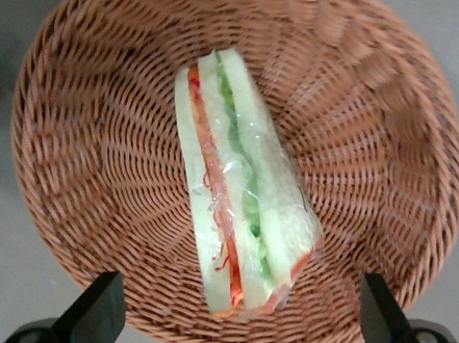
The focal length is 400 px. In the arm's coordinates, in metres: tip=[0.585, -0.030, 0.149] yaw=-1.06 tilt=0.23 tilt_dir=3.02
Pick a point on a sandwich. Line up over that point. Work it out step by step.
Sandwich: at (239, 198)
Spot straight below the gripper: (259, 231)
Gap right in the image ≈ -0.012 m
Gap up in the image ≈ 0.011 m
Image right, in the arm's axes = (cos(yaw), sin(yaw)) = (cos(-1.06), sin(-1.06)) = (0.489, -0.872)
Image up, in the arm's axes = (-sin(yaw), cos(yaw)) = (0.872, 0.489)
Move = gap right × image right + gap up × image up = -0.012 × (0.489, -0.872) + 0.011 × (0.872, 0.489) = (0.004, 0.016) m
New position = tip + move = (0.585, -0.030) + (0.004, 0.016) = (0.589, -0.014) m
Length of the move = √(0.004² + 0.016²) = 0.016 m
Lined up already (within 0.02 m)? 0.016 < 0.02, so yes
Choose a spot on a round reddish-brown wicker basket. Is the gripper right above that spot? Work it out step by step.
Round reddish-brown wicker basket: at (377, 80)
Spot straight below the gripper: (259, 231)
Gap right in the image ≈ 0.060 m
Gap up in the image ≈ 0.059 m
Image right, in the arm's axes = (cos(yaw), sin(yaw)) = (cos(-1.06), sin(-1.06)) = (0.489, -0.872)
Image up, in the arm's axes = (-sin(yaw), cos(yaw)) = (0.872, 0.489)
Move = gap right × image right + gap up × image up = 0.060 × (0.489, -0.872) + 0.059 × (0.872, 0.489) = (0.081, -0.023) m
New position = tip + move = (0.585, -0.030) + (0.081, -0.023) = (0.666, -0.053) m
Length of the move = √(0.081² + (-0.023)²) = 0.084 m
Lined up (within 0.02 m)? 0.084 ≥ 0.02, so no
